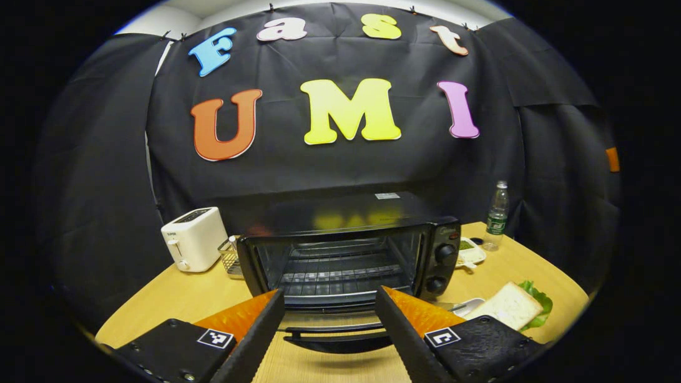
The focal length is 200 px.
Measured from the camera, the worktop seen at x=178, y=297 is 27.8 cm away.
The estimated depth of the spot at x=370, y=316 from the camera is 27.7 cm.
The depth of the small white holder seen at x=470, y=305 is 22.2 cm.
